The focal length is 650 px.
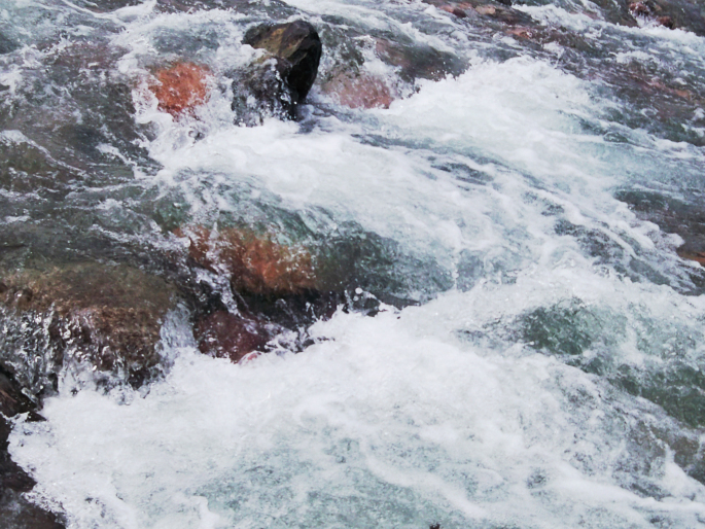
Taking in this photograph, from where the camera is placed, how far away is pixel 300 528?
117 inches

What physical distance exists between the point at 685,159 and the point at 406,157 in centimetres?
292

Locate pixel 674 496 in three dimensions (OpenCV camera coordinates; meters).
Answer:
(1.66, 1.20, 3.35)

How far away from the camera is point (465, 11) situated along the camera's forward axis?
8560mm

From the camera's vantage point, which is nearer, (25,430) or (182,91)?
(25,430)

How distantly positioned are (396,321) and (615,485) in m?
1.57

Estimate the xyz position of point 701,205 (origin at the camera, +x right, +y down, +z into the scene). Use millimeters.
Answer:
(3046, -512, 5775)

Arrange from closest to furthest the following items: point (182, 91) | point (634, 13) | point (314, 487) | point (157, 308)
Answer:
1. point (314, 487)
2. point (157, 308)
3. point (182, 91)
4. point (634, 13)

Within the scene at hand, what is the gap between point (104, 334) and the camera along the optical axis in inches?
138

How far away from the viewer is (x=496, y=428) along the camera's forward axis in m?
3.56

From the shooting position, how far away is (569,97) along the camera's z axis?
7055 mm

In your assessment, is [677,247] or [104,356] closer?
[104,356]

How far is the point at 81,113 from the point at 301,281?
2.42 m

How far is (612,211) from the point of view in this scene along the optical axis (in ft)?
18.0

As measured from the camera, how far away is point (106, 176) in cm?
470

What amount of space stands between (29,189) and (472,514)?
3.49 metres

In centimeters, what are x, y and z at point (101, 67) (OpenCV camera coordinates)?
(-215, -168, 563)

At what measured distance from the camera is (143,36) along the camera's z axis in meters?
6.18

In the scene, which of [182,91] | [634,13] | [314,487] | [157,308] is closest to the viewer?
[314,487]

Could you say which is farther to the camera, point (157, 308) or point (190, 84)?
point (190, 84)

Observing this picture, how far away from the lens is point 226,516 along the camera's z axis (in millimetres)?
2996

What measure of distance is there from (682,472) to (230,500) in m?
2.38

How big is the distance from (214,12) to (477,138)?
10.0 ft
